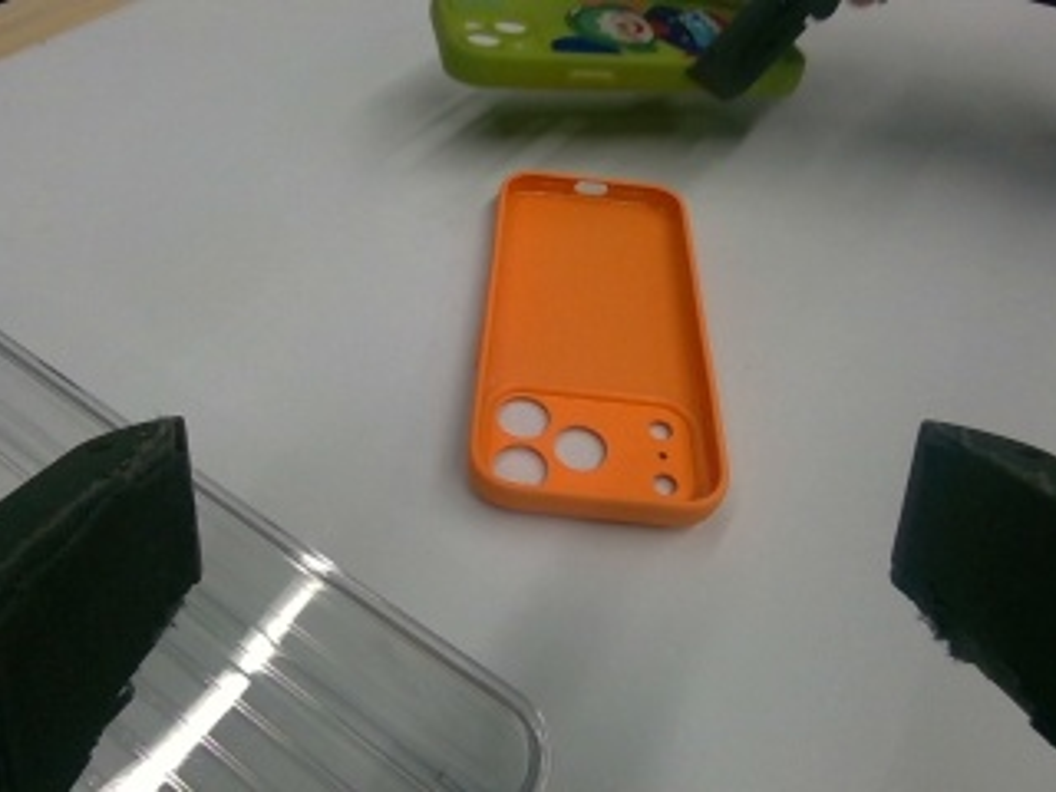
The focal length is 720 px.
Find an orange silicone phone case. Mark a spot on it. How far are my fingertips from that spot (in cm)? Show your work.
Where the fingertips would meet: pixel (542, 443), depth ≈ 11.4 cm
Orange silicone phone case: pixel (602, 338), depth ≈ 25.1 cm
Ahead = object depth - fingertip depth = 25.1 - 11.4 = 13.7 cm
Right of the fingertips ≈ 3.2 cm
Down from the fingertips ≈ -2.8 cm
Distance = √(ahead² + right² + down²) = √(13.7² + 3.2² + (-2.8)²) = 14.3 cm
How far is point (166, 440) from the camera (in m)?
0.078
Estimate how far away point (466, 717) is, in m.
0.174
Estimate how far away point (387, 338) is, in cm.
24.8
